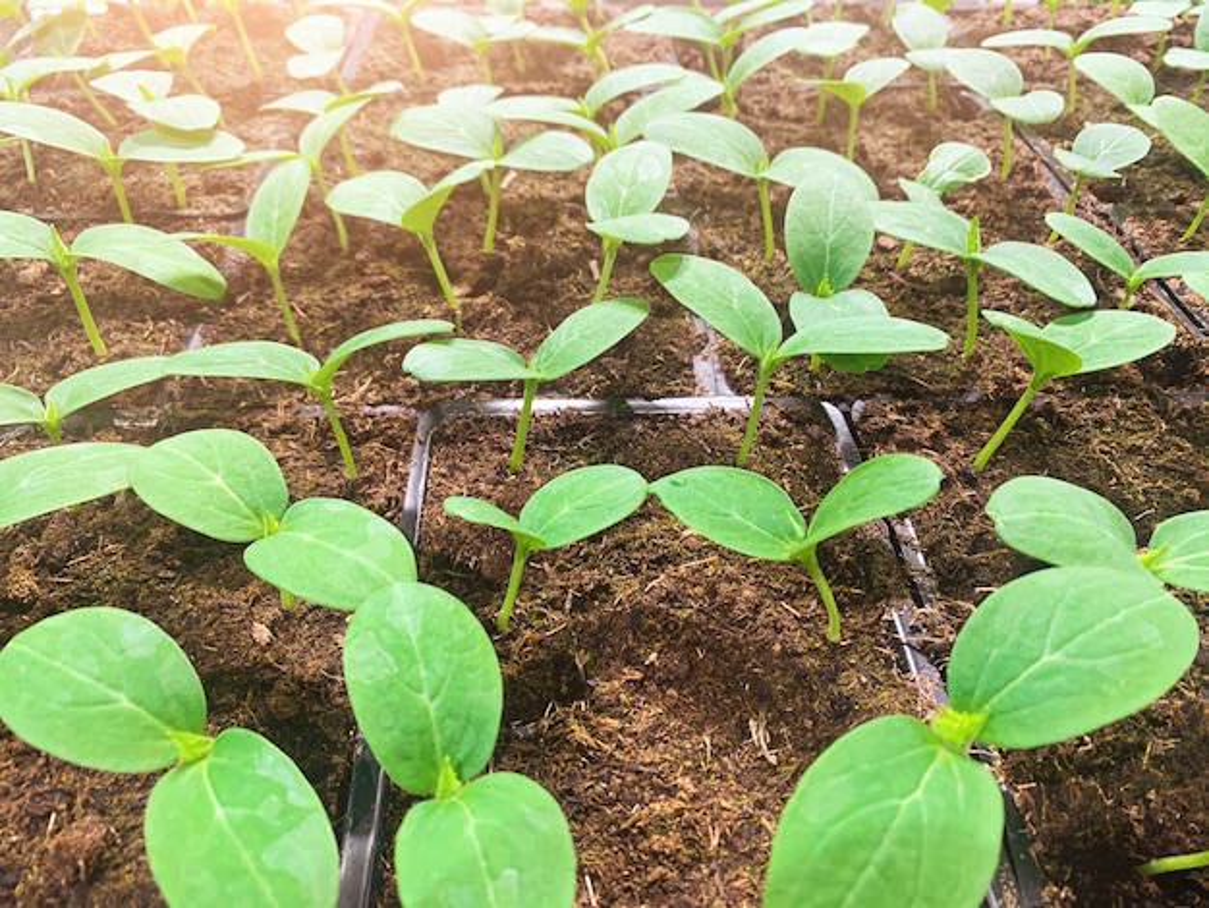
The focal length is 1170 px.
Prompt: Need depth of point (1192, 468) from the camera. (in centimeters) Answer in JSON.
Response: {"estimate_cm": 30.1}

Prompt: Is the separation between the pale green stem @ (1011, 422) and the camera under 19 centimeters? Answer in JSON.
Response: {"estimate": false}

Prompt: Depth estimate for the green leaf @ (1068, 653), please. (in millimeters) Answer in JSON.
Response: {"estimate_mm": 197}

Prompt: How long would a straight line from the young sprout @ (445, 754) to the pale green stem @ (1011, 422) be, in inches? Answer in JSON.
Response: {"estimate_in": 6.5}

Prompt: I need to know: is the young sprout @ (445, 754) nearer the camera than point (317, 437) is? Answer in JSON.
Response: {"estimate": true}

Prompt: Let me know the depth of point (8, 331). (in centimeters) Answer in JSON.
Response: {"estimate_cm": 34.1}

